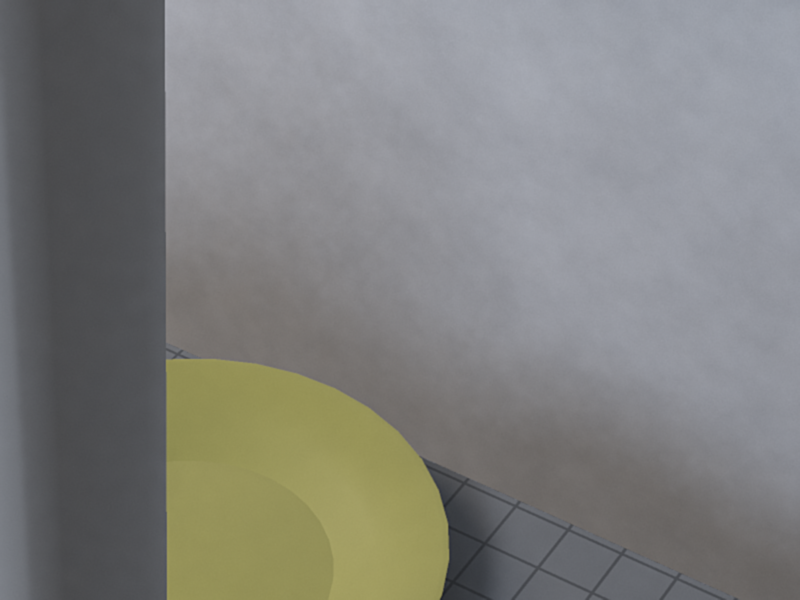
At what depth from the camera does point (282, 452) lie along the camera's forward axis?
3.485ft

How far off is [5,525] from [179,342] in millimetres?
1070

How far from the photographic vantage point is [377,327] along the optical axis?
138.3 cm

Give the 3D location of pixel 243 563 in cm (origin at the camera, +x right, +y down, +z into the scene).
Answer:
(-6.9, 11.7, 101.6)

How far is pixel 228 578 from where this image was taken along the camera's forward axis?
100.9 cm

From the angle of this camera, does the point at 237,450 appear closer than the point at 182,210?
Yes

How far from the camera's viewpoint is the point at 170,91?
136.5cm

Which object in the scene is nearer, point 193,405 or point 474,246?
point 193,405

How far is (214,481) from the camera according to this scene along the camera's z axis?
3.459 feet

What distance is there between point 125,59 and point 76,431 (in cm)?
7.7

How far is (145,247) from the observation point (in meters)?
0.420

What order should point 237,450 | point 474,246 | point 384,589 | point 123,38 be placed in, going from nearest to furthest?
point 123,38, point 384,589, point 237,450, point 474,246

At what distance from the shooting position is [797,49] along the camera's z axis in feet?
3.586

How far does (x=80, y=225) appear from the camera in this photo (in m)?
0.401

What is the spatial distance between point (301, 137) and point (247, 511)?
1.120 ft

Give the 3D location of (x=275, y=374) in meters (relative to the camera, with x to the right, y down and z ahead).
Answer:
(-0.059, 0.035, 1.083)

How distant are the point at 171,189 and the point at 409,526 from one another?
0.459 meters

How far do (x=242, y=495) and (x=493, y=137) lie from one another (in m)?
0.288

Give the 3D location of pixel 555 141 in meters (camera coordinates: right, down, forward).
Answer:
(0.082, -0.084, 1.215)

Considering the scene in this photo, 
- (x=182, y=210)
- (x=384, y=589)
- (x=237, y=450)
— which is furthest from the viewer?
(x=182, y=210)

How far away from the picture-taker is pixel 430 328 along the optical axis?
4.451 feet

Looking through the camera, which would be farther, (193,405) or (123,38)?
(193,405)

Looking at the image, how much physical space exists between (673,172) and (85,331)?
2.605ft
